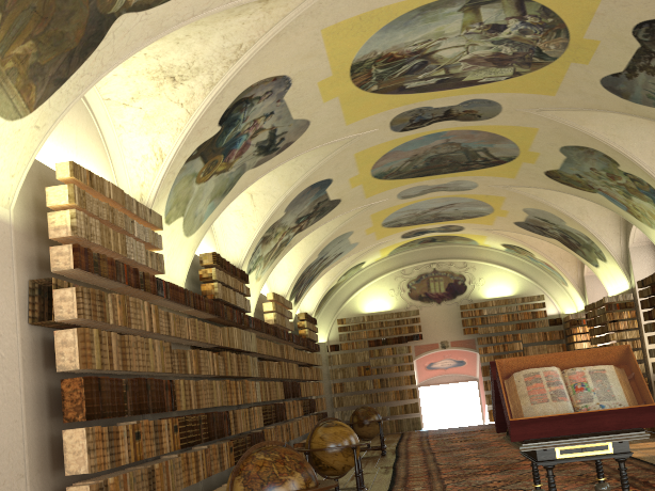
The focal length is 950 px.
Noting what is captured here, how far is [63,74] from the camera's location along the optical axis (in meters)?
10.2

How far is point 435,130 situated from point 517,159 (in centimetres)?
373

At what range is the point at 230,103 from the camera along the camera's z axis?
48.6ft

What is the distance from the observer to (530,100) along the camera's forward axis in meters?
19.6

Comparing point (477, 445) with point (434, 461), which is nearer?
point (434, 461)

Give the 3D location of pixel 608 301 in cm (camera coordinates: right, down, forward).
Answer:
(859, 171, 2922)

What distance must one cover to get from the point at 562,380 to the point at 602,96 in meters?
11.2

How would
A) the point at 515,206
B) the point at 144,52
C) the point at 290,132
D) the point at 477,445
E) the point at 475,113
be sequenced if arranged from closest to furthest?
the point at 144,52 < the point at 290,132 < the point at 475,113 < the point at 477,445 < the point at 515,206

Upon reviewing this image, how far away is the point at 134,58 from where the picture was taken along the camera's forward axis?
13.1 meters

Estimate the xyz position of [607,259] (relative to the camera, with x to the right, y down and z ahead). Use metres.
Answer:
(8.91, 0.46, 30.42)

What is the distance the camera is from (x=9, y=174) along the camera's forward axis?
396 inches

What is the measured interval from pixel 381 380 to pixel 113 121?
26.0 metres

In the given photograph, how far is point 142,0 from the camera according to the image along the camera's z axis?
10500 mm

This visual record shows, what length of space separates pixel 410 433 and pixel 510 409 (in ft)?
91.5

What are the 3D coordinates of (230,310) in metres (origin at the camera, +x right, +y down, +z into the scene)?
(-2.00, 1.34, 19.57)

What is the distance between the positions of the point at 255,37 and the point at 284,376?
47.2ft

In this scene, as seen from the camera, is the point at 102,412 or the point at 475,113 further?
the point at 475,113

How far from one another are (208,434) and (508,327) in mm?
24131

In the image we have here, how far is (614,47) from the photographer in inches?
631

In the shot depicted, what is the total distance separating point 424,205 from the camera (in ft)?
101

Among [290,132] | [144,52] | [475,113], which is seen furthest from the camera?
[475,113]

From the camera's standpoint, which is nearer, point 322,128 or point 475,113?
point 322,128

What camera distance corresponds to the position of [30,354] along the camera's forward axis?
10519 millimetres
